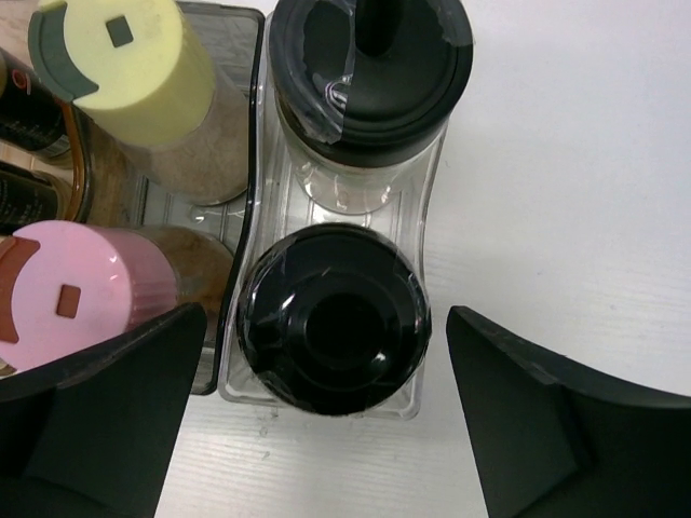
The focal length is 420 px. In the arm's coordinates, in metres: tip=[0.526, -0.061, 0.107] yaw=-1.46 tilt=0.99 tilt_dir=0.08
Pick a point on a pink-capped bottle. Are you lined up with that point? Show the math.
Pink-capped bottle: pixel (70, 291)
Going straight down, the gripper lands at: (325, 314)
Gap right in the picture ≈ -0.075 m
Gap up in the picture ≈ 0.006 m
Picture right, in the arm's axes = (cos(yaw), sin(yaw)) = (cos(-1.46), sin(-1.46)) = (0.111, -0.994)
Picture up, in the arm's axes = (-sin(yaw), cos(yaw)) = (0.994, 0.111)
Move = gap right × picture right + gap up × picture up = -0.075 × (0.111, -0.994) + 0.006 × (0.994, 0.111) = (-0.002, 0.075) m
Goal = tip + move = (0.526, -0.061) + (-0.002, 0.075) = (0.524, 0.014) m
Distance to move = √((-0.002)² + 0.075²) = 0.075 m
Lined up (within 0.02 m)? 0.075 ≥ 0.02, so no
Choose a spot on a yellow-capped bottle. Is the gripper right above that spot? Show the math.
Yellow-capped bottle: pixel (124, 59)
Going straight down, the gripper lands at: (325, 314)
Gap right in the picture ≈ -0.061 m
Gap up in the picture ≈ 0.075 m
Picture right, in the arm's axes = (cos(yaw), sin(yaw)) = (cos(-1.46), sin(-1.46)) = (0.111, -0.994)
Picture up, in the arm's axes = (-sin(yaw), cos(yaw)) = (0.994, 0.111)
Move = gap right × picture right + gap up × picture up = -0.061 × (0.111, -0.994) + 0.075 × (0.994, 0.111) = (0.068, 0.069) m
Goal = tip + move = (0.526, -0.061) + (0.068, 0.069) = (0.594, 0.008) m
Distance to move = √(0.068² + 0.069²) = 0.097 m
Lined up (within 0.02 m)? 0.097 ≥ 0.02, so no
